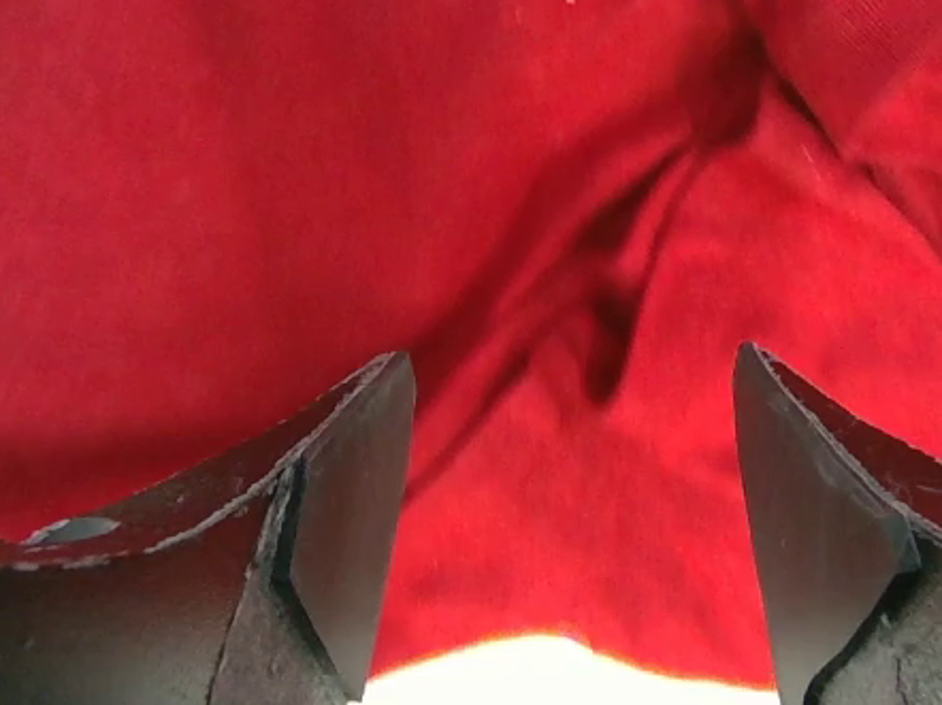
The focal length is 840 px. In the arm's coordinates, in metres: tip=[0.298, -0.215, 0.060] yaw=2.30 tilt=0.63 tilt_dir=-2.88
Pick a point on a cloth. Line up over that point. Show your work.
Cloth: at (567, 490)
Where the gripper would land: (511, 295)
Gap right in the image ≈ 0.012 m
Gap up in the image ≈ -0.052 m
Image right, in the arm's axes = (cos(yaw), sin(yaw)) = (cos(2.30), sin(2.30)) = (-0.666, 0.746)
Image up, in the arm's axes = (-sin(yaw), cos(yaw)) = (-0.746, -0.666)
Move = gap right * image right + gap up * image up = 0.012 * (-0.666, 0.746) + (-0.052) * (-0.746, -0.666) = (0.031, 0.044) m
Goal = tip + move = (0.298, -0.215) + (0.031, 0.044) = (0.329, -0.171) m
Distance to move = sqrt(0.031^2 + 0.044^2) = 0.054 m
Lined up before moving (within 0.02 m)? 0.054 >= 0.02, so no
